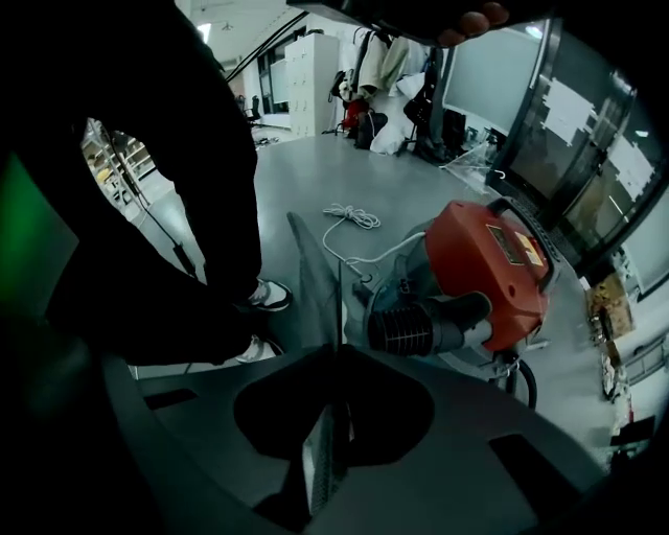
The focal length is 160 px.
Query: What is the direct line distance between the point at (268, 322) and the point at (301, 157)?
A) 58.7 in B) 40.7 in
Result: A)
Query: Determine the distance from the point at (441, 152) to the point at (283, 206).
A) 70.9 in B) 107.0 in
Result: A)
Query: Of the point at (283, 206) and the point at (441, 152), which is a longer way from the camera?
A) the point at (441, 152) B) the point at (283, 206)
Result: A)
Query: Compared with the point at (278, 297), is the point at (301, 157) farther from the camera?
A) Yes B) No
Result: A)
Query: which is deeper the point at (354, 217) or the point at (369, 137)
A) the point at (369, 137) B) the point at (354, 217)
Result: A)
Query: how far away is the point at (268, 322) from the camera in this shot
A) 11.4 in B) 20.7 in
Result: B)
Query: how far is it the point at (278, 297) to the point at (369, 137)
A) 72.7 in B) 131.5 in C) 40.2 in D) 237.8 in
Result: A)
